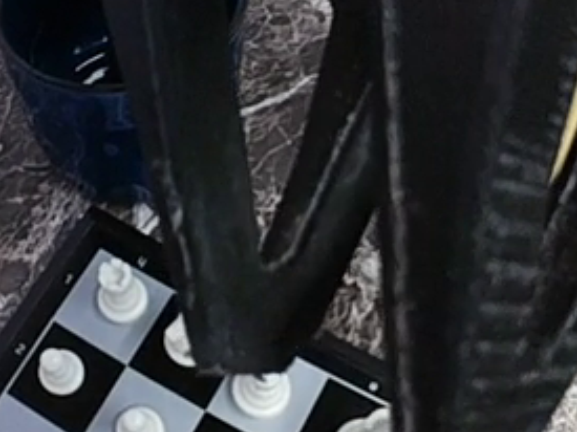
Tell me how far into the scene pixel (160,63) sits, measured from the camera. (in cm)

8.2

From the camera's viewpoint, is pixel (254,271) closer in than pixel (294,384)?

yes

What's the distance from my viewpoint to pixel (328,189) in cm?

10.1

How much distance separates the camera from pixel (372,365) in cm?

25.4

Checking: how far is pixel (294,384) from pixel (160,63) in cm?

18.3

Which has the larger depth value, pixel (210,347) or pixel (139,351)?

pixel (139,351)

